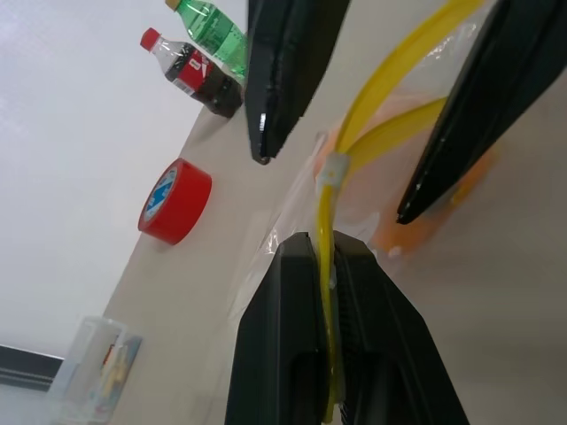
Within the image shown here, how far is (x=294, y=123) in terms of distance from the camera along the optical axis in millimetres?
81

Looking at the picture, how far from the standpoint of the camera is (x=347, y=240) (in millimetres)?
80

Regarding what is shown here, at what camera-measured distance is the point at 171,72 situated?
45.2 cm

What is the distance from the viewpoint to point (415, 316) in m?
0.063

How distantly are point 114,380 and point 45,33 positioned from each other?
1.978 ft

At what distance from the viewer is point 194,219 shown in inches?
16.61

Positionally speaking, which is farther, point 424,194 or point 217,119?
point 217,119

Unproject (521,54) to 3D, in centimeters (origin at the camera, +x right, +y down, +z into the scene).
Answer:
(4.3, -2.9, 6.2)

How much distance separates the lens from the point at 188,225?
421 mm

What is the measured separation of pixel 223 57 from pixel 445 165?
49.9 centimetres

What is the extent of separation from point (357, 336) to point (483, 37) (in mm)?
63

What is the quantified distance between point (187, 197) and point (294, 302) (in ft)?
1.217

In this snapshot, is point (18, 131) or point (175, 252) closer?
point (175, 252)

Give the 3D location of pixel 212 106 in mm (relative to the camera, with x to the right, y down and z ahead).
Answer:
(-100, -152, 493)

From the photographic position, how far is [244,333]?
0.207ft

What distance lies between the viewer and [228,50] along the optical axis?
1.649ft

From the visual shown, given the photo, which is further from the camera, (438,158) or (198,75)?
(198,75)
